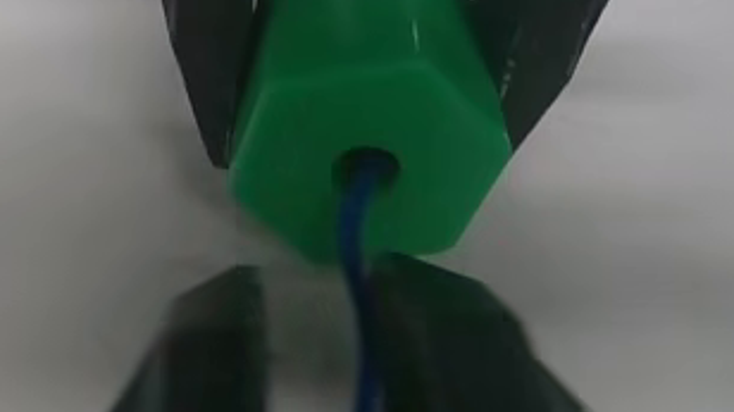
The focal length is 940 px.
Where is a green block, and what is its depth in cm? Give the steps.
Position in the image: (365, 63)
Opposite edges: (245, 104), (494, 84)
Size in pixels = sqrt((494 - 245)^2 + (104 - 84)^2) = 250 px
True size: about 2.7 cm
Depth = focal length * true size / size in pixels = 940 * 2.7 / 250 = 10.2 cm
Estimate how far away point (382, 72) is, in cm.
9.3
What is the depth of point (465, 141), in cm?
9.7
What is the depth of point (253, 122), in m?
0.099
